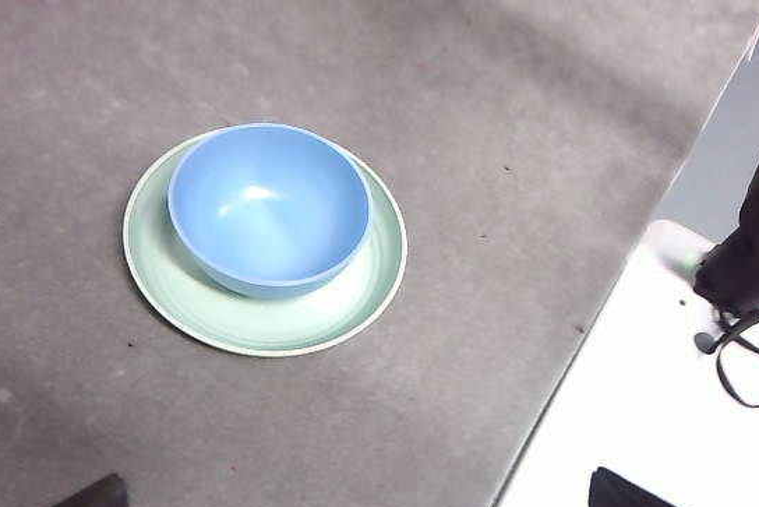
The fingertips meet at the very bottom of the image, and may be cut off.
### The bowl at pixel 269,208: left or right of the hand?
Left.

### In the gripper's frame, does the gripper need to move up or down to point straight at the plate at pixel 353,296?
Down.

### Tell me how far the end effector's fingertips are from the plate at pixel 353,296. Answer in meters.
0.348m.

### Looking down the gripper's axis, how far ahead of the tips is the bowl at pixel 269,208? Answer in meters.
0.387m.

